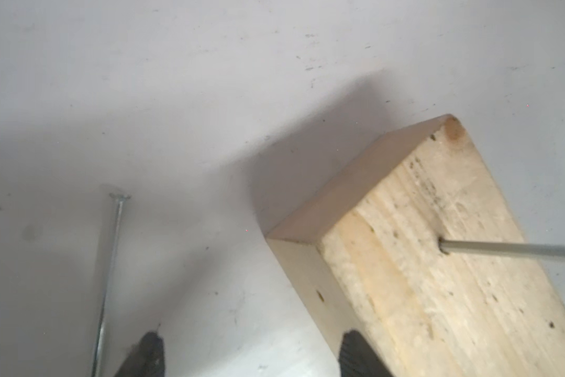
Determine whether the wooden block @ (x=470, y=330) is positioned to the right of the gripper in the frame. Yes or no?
Yes
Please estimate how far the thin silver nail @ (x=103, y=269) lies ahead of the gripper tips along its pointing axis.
1.0 inches
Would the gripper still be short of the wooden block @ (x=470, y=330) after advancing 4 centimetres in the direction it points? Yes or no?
No
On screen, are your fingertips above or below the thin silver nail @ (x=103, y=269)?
Below
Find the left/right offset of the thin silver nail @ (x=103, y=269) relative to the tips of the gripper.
Left 1.9 inches
